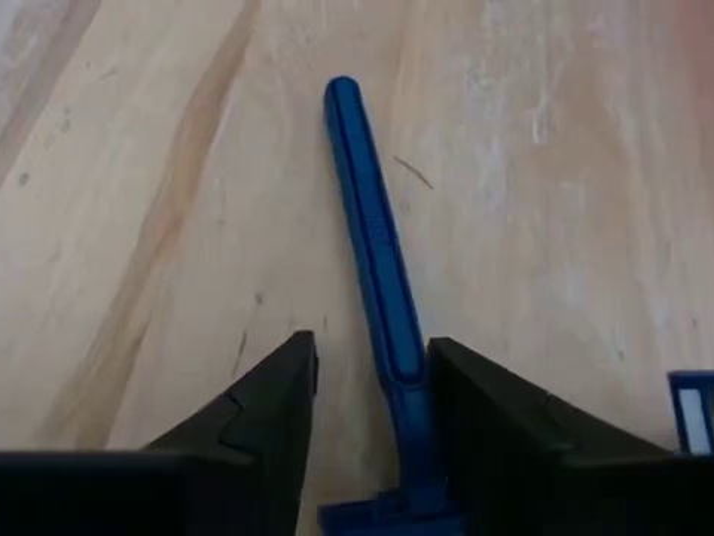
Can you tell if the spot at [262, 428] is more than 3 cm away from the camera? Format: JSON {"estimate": true}
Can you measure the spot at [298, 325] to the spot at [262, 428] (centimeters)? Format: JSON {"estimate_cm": 4.5}
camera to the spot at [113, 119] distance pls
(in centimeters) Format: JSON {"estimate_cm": 11.9}
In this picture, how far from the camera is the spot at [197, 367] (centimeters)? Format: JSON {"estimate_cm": 10.0}
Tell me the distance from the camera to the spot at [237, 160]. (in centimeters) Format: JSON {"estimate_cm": 12.0}
